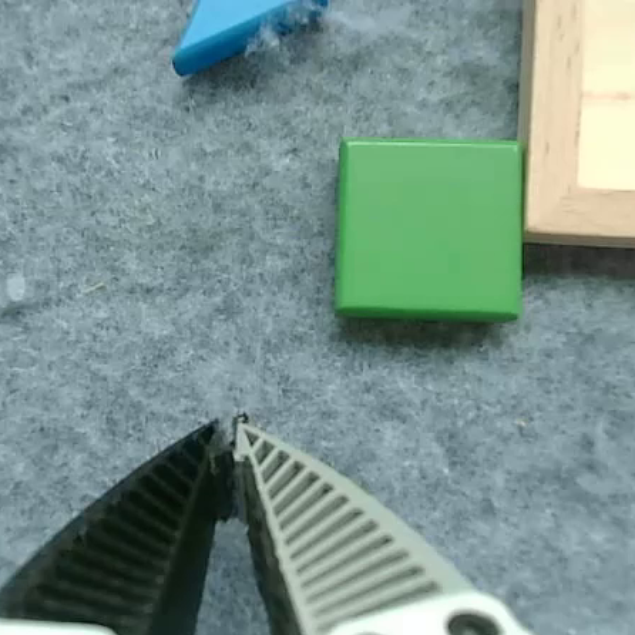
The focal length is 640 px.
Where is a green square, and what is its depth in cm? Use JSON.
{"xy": [430, 228], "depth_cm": 12.4}
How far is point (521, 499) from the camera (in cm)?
12.9
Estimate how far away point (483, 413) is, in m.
0.131
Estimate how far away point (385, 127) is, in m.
0.136
